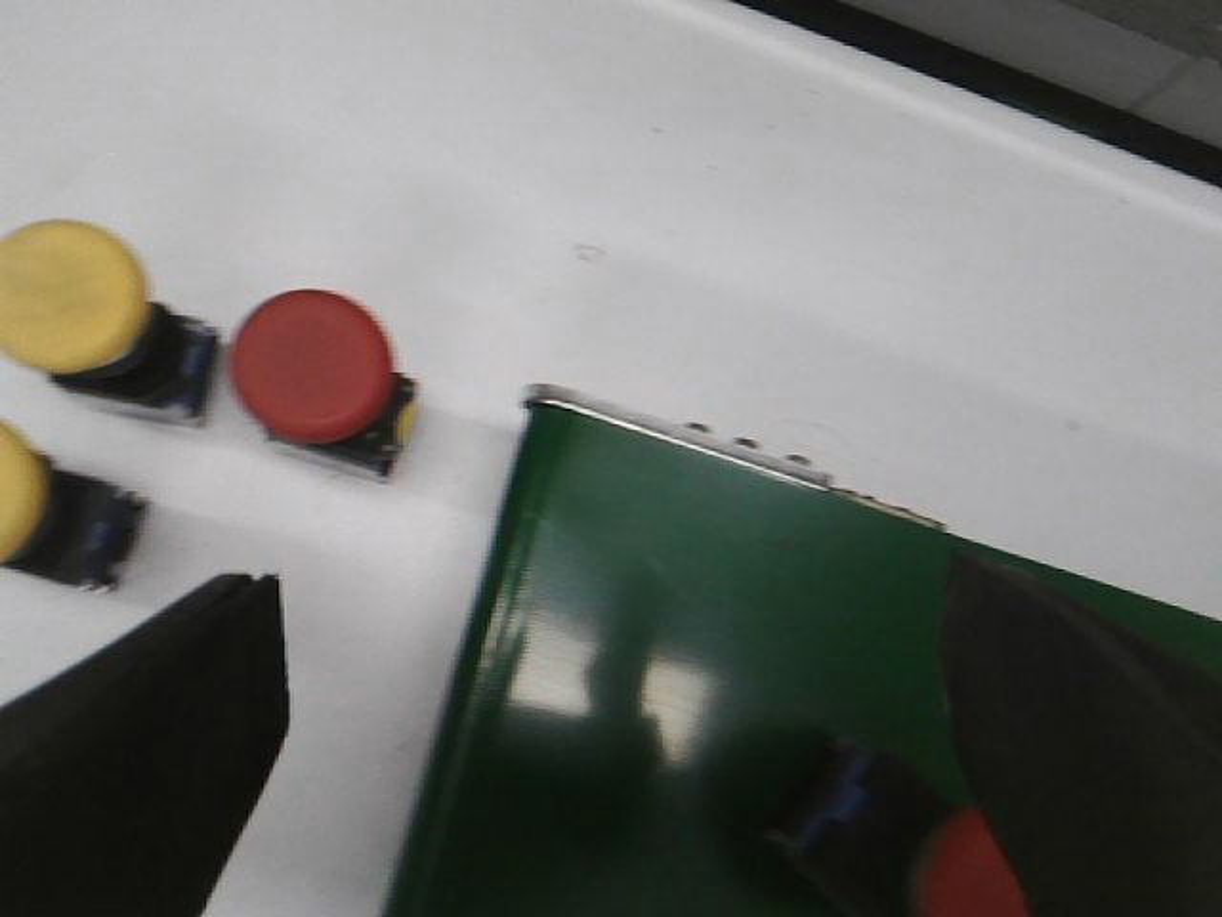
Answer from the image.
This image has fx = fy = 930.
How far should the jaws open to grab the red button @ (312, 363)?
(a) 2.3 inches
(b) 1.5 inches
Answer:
b
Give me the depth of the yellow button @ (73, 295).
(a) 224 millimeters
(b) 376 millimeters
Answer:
a
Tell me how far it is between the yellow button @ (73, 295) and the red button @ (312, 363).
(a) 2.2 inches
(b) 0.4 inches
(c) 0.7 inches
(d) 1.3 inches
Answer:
a
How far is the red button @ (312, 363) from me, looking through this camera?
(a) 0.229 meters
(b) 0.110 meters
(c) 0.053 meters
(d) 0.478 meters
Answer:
a
